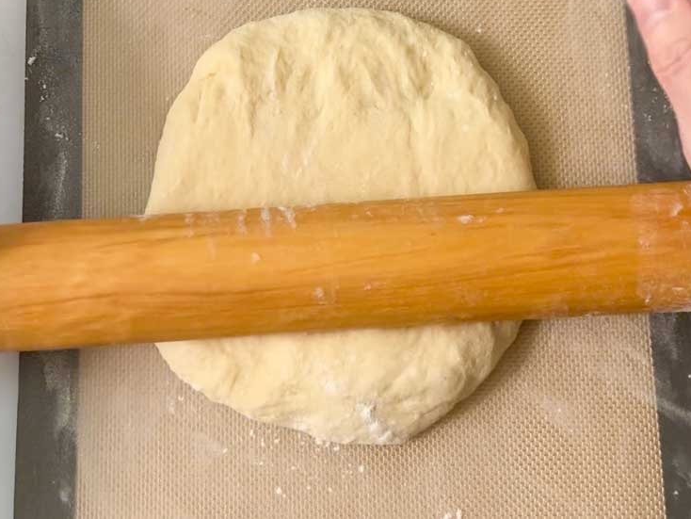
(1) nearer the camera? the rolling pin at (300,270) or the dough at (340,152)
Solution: The rolling pin.
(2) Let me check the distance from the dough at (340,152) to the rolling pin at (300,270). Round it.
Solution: Around 9 centimetres.
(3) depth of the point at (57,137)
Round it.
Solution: Around 53 centimetres.
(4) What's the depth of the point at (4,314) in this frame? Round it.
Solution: Around 42 centimetres.
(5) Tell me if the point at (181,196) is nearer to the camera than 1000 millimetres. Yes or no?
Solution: Yes.
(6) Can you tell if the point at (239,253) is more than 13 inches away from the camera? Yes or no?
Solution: Yes.
